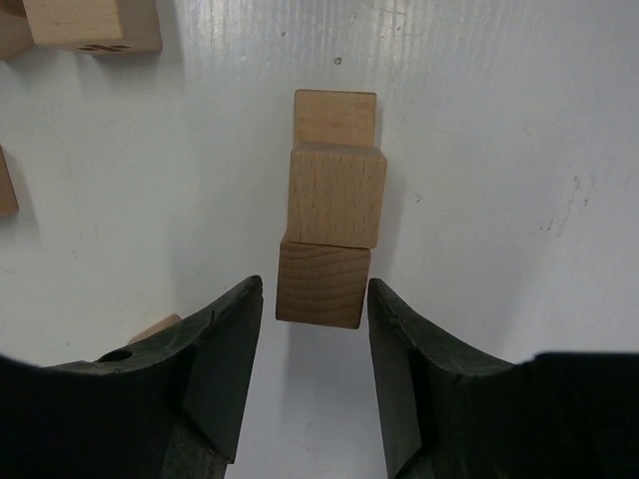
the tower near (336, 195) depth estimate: 12.2 cm
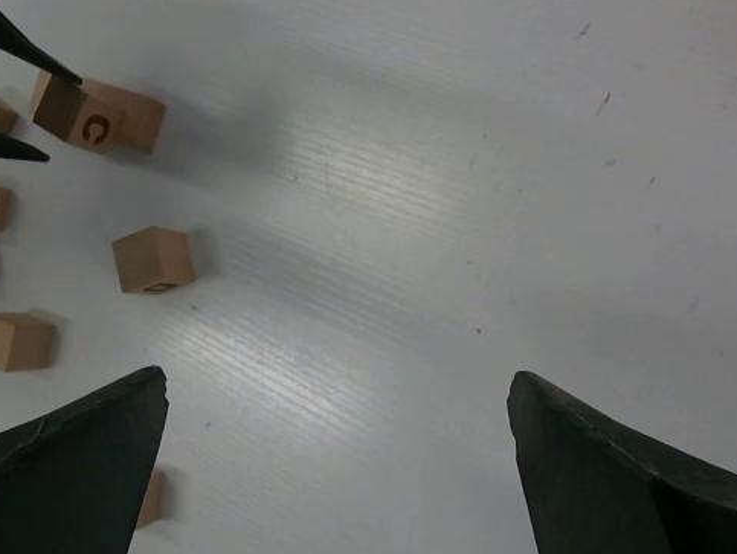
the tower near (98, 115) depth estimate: 33.2 cm
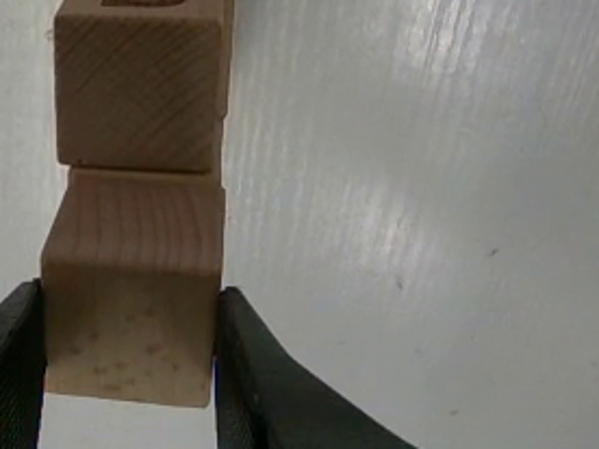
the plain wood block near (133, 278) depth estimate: 13.8 cm
